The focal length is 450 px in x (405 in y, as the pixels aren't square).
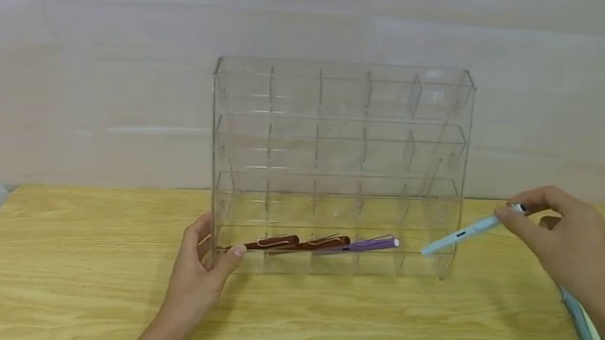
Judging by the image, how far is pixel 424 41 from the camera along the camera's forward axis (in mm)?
517

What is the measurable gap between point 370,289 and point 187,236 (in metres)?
0.248

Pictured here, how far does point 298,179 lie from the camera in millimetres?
678

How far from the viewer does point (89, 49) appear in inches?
21.03

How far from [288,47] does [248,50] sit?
0.154 ft

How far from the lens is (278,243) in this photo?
0.545m

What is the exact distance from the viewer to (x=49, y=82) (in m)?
0.568

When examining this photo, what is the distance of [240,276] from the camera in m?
0.610

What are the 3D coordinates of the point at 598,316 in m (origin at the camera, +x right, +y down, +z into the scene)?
(0.247, 0.136, 0.366)

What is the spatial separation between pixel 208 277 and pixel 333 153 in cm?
26.4

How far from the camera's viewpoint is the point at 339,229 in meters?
0.668

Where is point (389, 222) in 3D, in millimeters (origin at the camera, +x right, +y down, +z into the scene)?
(130, 88, 674)

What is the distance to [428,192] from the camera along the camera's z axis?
2.238ft

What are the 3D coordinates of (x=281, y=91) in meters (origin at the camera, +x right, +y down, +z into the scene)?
(-0.025, -0.108, 0.558)

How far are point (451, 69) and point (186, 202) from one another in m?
0.443

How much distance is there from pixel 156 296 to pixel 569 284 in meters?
0.462

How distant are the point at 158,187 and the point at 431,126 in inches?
16.84

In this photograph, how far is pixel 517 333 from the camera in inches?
22.04
